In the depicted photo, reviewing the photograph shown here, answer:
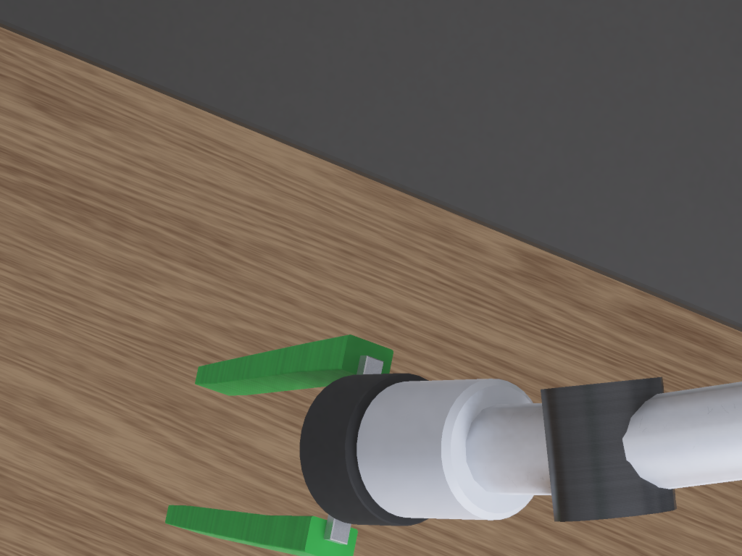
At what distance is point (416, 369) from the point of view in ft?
7.895

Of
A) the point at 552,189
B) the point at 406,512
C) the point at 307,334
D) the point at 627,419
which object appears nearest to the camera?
the point at 627,419

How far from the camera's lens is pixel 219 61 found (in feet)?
5.100

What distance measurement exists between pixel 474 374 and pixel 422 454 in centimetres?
120.1

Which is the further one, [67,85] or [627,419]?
[67,85]

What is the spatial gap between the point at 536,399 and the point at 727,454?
50.86 inches

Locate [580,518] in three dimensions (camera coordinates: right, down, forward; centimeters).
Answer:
(8.8, 10.1, 113.9)

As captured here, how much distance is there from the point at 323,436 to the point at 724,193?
389 mm

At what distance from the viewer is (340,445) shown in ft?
4.088

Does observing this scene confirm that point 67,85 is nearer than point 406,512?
No

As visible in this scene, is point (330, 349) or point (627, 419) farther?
point (330, 349)

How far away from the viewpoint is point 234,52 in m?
1.555

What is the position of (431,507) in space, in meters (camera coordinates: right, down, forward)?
(0.027, 0.103, 1.221)

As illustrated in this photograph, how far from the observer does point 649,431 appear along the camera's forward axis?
1.130 m

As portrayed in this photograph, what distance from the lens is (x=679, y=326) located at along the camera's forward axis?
240.8 cm

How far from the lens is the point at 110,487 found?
2401mm

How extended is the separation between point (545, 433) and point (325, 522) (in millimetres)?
166

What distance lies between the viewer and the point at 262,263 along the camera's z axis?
7.909ft

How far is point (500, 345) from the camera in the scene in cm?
240.7

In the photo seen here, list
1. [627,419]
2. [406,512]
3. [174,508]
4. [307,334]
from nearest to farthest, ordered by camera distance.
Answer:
[627,419] < [406,512] < [174,508] < [307,334]

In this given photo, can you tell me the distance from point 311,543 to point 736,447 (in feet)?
0.826

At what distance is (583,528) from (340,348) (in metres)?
1.132

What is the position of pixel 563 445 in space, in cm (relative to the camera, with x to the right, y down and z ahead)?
(8.1, 7.1, 114.5)
